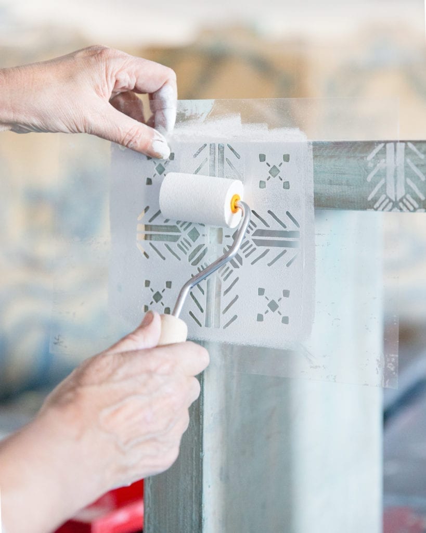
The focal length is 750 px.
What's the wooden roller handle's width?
1.9 centimeters.

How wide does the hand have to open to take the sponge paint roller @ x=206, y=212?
6.2 centimeters.

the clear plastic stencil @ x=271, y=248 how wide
24.6 centimeters.

